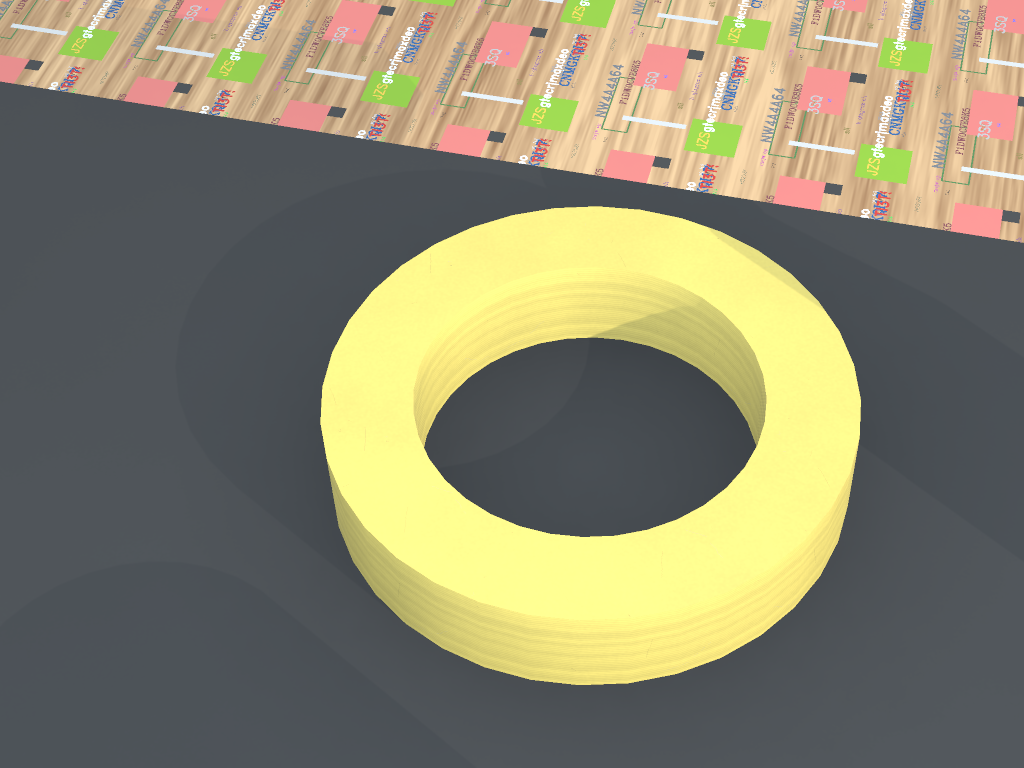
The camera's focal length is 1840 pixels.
[INFO] the spot at (489, 249) camera range: 426mm
[INFO] nearer the camera, the spot at (602, 44) or the spot at (629, 285): The spot at (629, 285)
[INFO] the spot at (679, 226) depth (from camera): 429mm
[INFO] the spot at (765, 481) camera distance: 380mm
